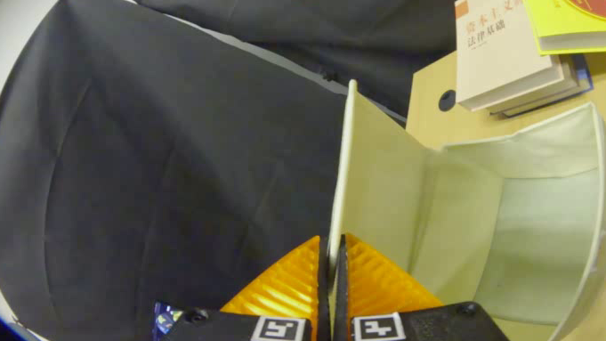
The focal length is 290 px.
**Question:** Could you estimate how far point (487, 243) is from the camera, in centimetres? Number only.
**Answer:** 35.0

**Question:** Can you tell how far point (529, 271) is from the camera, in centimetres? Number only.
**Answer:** 28.9

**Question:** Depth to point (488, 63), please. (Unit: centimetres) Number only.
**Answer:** 33.6

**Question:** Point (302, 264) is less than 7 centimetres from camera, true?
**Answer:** no

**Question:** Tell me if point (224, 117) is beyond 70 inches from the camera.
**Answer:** no

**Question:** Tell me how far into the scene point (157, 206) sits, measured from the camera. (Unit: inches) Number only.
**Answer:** 32.6

